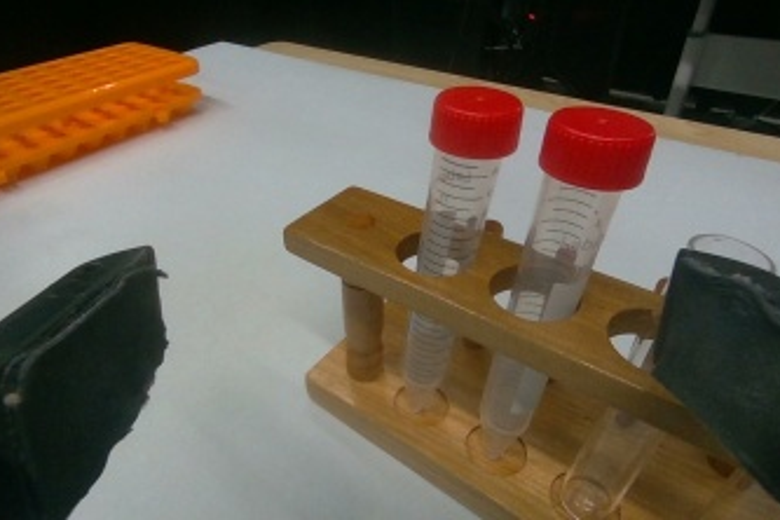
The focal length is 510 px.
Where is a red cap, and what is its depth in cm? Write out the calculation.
Location: (474, 132)
Endpoints: (432, 122), (521, 122)
Apparent size = 521 - 432 = 89 px
Physical size ≈ 2.0 cm
Distance = focal length · physical size / apparent size = 510 · 2.0 / 89 = 11.5 cm
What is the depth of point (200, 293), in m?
0.266
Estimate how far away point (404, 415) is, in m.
0.183
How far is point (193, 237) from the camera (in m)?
0.309
